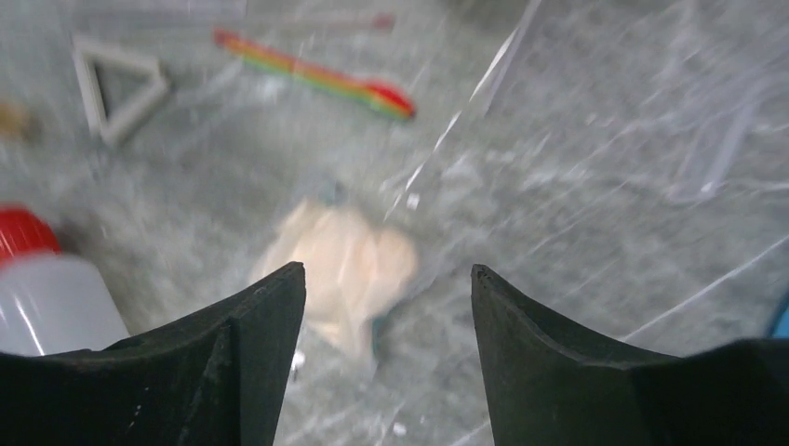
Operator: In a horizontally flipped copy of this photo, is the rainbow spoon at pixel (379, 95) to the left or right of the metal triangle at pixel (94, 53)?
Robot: left
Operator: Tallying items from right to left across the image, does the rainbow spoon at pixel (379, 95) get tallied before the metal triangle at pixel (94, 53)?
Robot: yes
